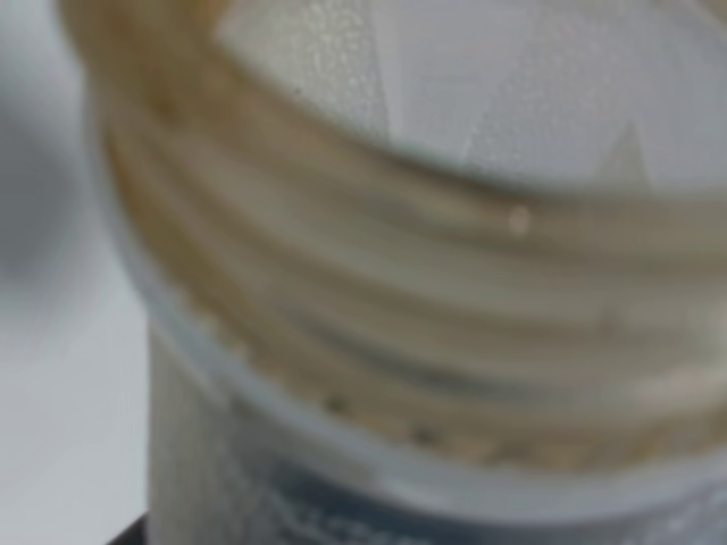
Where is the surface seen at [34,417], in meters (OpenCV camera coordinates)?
(-0.100, 0.043, 0.212)

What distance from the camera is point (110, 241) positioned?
0.777 feet

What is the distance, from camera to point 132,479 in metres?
0.234

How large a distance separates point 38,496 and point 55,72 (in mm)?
138

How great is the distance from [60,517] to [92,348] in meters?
0.053

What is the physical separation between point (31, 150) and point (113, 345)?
0.226 ft

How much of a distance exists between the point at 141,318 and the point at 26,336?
1.53 inches

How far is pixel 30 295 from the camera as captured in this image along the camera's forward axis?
0.216 meters

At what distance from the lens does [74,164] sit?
0.765 ft

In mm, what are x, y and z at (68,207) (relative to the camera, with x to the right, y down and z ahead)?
(-97, -23, 230)

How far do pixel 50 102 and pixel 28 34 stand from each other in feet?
0.075

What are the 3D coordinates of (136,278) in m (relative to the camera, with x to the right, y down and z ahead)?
(-0.078, 0.001, 0.239)

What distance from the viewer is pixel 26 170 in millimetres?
221

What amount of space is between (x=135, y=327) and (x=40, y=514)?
65mm

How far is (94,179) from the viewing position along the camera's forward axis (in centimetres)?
23.6

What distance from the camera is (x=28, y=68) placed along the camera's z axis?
0.227 metres

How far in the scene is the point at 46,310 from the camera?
0.720 ft

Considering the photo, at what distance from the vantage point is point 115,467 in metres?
0.230
